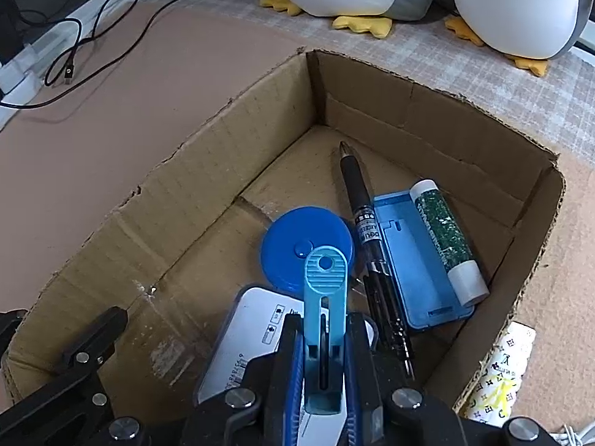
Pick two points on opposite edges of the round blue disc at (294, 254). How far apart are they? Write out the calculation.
Real span ≈ 5.0 cm
Opposite edges: (264, 274), (344, 221)
Span in the image = √((344 - 264)² + (274 - 221)²) = 96 px
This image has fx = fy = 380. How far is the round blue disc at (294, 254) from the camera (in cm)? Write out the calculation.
Distance = focal length · real span / span in the image = 380 · 5.0 / 96 = 19.8 cm
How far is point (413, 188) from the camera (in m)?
0.202
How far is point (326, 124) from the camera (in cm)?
25.9
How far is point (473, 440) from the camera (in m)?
0.068
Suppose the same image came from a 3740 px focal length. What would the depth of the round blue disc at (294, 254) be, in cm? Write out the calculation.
Distance = focal length · real span / span in the image = 3740 · 5.0 / 96 = 194.8 cm
